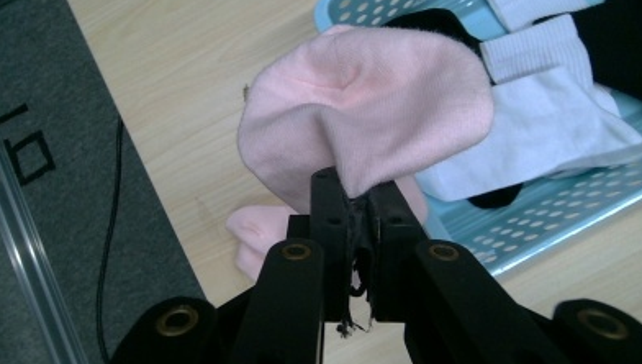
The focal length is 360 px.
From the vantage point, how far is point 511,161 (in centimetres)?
28.0

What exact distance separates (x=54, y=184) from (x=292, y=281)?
3.791ft

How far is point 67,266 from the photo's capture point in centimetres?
94.8

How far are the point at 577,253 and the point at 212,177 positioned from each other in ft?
1.040

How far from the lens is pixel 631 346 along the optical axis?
0.053 m

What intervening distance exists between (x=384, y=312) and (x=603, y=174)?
27.7 centimetres

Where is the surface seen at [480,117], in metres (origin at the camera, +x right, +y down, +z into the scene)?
(0.041, -0.017, 0.091)

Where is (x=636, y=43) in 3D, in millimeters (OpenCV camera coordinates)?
(246, -108, 277)

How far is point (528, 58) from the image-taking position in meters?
0.284

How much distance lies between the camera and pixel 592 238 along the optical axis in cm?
29.7

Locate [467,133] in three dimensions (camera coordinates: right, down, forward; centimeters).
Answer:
(3.8, -1.2, 9.1)

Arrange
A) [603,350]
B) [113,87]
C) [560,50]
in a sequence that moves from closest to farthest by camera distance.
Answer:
1. [603,350]
2. [560,50]
3. [113,87]

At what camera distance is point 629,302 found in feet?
0.960

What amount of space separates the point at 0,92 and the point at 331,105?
4.171 feet

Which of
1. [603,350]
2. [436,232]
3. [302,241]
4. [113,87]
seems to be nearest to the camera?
[603,350]

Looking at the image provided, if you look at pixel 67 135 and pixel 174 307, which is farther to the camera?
pixel 67 135

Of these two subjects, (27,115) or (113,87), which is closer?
(113,87)

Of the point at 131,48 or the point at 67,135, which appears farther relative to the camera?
the point at 67,135

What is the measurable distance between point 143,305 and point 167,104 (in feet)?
2.629

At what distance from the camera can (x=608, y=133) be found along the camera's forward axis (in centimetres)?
26.5

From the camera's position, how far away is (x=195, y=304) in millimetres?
61

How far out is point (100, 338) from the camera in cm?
93.4

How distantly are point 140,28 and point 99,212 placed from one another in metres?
0.795
